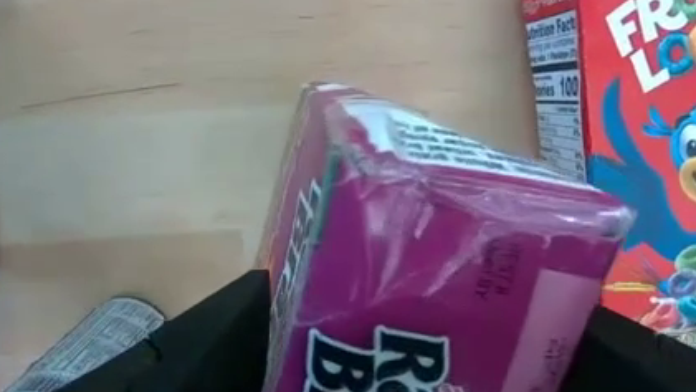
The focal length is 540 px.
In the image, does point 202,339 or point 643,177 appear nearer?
point 202,339

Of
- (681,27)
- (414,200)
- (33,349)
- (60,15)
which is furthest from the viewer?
(33,349)

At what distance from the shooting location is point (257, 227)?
196 millimetres

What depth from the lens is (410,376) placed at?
0.07 m

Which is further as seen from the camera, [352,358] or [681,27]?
[681,27]

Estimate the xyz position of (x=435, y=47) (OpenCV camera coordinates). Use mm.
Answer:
(30, -50, 183)

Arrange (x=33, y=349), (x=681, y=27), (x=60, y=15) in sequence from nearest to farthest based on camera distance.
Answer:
(x=681, y=27)
(x=60, y=15)
(x=33, y=349)

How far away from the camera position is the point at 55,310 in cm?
20.3

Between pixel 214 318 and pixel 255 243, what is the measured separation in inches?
4.62

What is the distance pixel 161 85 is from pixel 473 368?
154mm

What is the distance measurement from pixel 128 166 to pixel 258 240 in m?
0.05

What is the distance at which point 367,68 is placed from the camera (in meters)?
0.18

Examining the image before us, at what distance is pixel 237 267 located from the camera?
7.85 inches

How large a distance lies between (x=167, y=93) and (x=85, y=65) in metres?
0.03

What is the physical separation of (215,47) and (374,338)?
0.14 meters

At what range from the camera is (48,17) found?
0.597 feet

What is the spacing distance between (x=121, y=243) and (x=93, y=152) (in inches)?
1.36

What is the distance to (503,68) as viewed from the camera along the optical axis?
0.18 m

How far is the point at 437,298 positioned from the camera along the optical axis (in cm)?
6.8

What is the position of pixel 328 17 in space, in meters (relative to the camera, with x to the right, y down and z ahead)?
(-0.007, -0.060, 0.182)

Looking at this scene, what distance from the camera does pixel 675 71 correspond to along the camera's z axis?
14.5 centimetres

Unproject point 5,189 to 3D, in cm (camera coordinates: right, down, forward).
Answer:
(-12.5, -0.2, 19.4)

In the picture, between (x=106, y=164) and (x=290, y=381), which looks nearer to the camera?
(x=290, y=381)
